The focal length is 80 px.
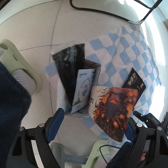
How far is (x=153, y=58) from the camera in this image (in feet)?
1.06

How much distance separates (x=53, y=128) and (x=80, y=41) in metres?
0.22

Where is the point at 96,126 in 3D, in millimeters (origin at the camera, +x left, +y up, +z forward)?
(-43, -157, 263)

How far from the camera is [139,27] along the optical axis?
10.59 inches

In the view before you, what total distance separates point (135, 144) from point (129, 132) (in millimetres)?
29

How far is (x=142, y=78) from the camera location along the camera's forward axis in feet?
1.01

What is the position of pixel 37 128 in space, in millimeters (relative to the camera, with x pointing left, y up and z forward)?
(49, -46, 63)

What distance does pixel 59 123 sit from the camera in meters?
0.09

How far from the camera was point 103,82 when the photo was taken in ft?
0.80

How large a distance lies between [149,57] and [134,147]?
0.47m

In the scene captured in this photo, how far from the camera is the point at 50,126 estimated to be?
0.228 ft

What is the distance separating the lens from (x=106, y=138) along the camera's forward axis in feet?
0.94

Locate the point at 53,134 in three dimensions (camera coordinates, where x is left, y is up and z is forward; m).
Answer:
(0.034, -0.053, 0.069)

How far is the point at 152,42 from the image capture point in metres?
0.31

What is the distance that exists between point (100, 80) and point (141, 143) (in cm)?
21.0

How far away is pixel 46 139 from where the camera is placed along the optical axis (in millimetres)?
54

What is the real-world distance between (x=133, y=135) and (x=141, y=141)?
15 mm
